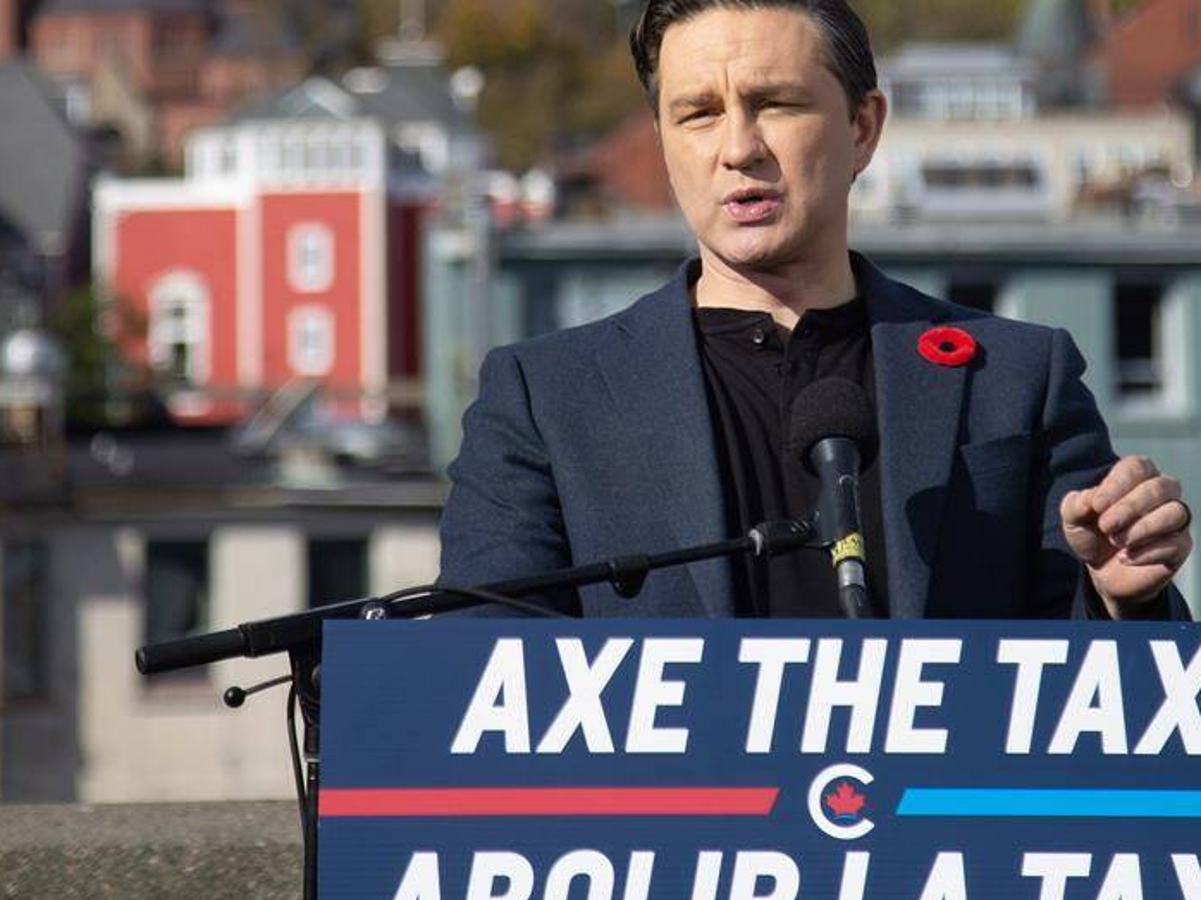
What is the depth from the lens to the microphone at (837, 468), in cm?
376.6
